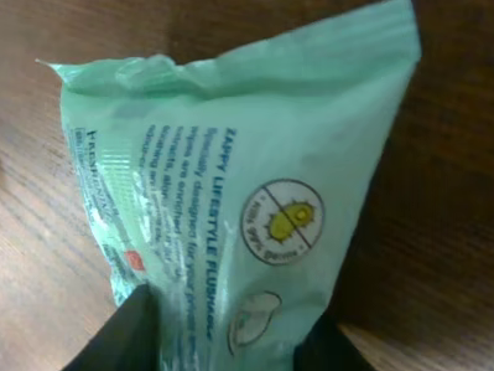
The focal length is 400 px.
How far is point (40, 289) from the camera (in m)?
0.188
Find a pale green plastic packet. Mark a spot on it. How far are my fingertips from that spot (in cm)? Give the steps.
Where the fingertips would meet: at (218, 308), depth ≈ 9.5 cm
Pale green plastic packet: at (235, 161), depth ≈ 6.8 cm
Ahead = object depth − fingertip depth = 6.8 − 9.5 = -2.7 cm
Right of the fingertips ≈ 0.3 cm
Down from the fingertips ≈ -3.5 cm
Distance = √(ahead² + right² + down²) = √((-2.7)² + 0.3² + (-3.5)²) = 4.4 cm
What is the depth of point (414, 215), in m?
0.079
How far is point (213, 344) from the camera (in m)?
0.071
